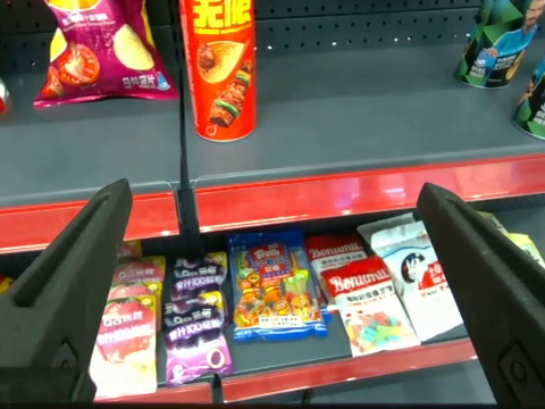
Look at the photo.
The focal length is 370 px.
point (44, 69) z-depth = 20in.
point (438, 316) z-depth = 27in.
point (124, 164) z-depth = 14in.
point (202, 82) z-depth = 14in.
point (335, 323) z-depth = 27in.
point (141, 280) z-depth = 27in.
